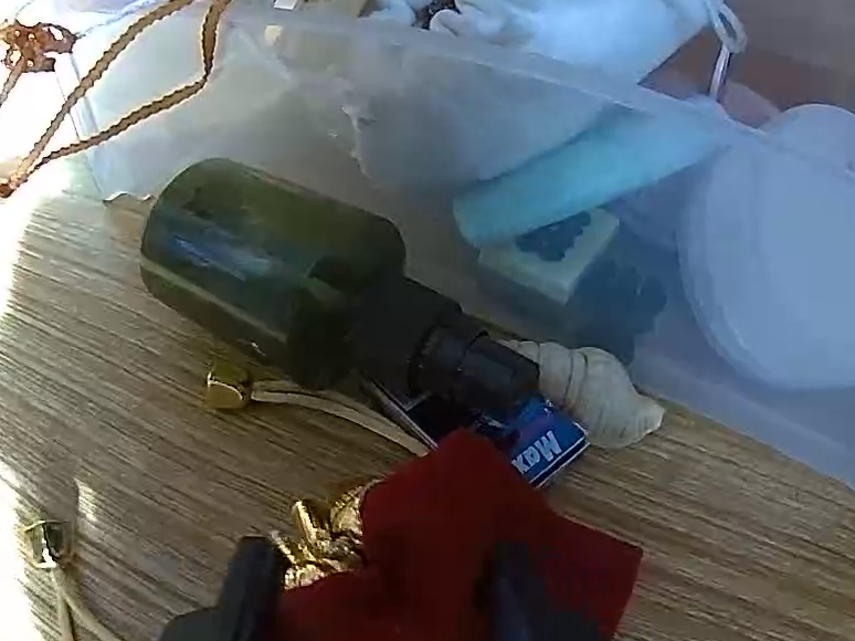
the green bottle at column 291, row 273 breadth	3.9 centimetres.
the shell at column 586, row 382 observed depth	14.2 centimetres.
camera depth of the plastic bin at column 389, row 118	13.4 centimetres.
